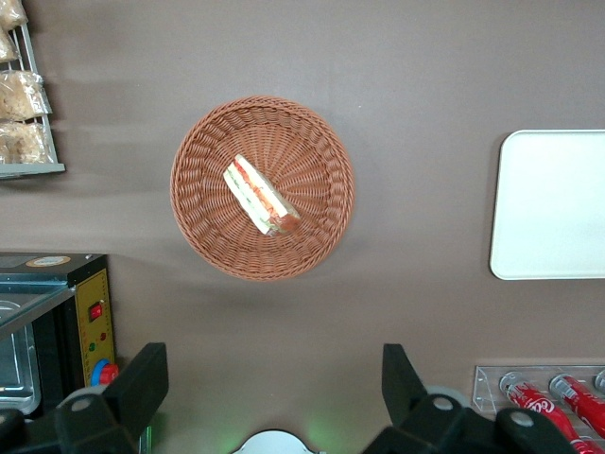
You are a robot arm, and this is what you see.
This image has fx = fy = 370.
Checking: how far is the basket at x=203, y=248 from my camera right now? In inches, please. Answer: Estimated at 23.9 inches.
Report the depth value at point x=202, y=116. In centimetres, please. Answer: About 56.2 centimetres from the camera.
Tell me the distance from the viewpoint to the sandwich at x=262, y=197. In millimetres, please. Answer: The camera is 537 millimetres from the sandwich at x=262, y=197.
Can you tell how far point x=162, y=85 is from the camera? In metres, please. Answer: Approximately 0.596 metres.
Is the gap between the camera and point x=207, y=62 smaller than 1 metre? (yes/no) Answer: Yes.
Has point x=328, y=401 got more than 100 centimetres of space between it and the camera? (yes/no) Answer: No.
